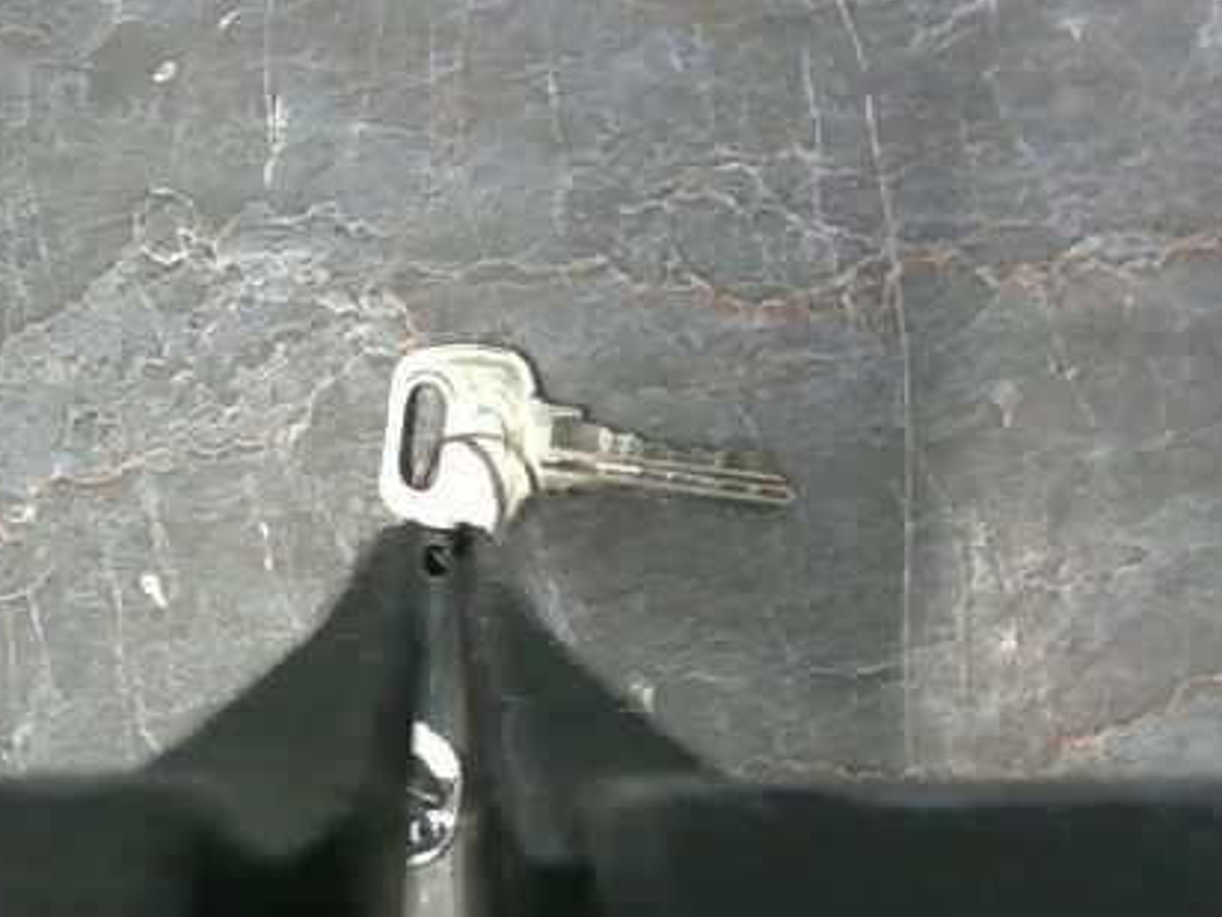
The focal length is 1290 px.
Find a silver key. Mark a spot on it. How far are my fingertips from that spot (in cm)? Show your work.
Where the fingertips would meet: at (433, 552), depth ~ 15.0 cm
Silver key: at (493, 446), depth ~ 17.0 cm
Forward = object depth - fingertip depth = 17.0 - 15.0 = 2.0 cm
Right of the fingertips ~ 0.8 cm
Down from the fingertips ~ -1.2 cm
Total distance = sqrt(forward**2 + right**2 + down**2) = sqrt(2.0**2 + 0.8**2 + (-1.2)**2) = 2.5 cm
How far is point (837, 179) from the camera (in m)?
0.156
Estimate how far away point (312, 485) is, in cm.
17.9
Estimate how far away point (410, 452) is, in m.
0.174
